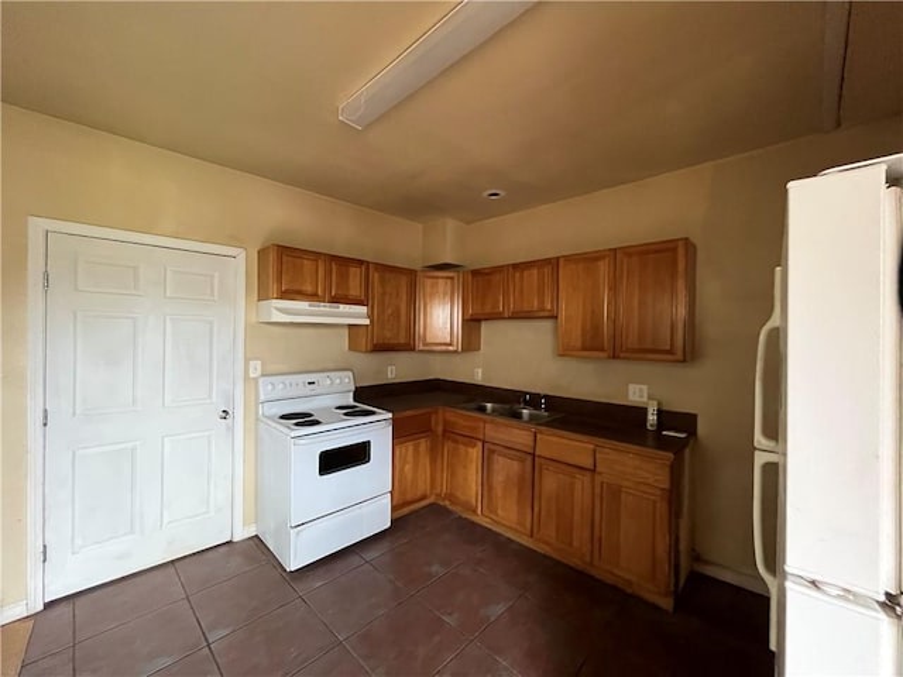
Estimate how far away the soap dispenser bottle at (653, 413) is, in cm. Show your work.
Endpoints: (653, 399), (651, 430)
Real size ≈ 21.4 cm
Size in the image = √((653 - 651)² + (430 - 399)²) = 31 px
Focal length ≈ 370 px
Depth = focal length · real size / size in the image = 370 · 21.4 / 31 = 255.4 cm
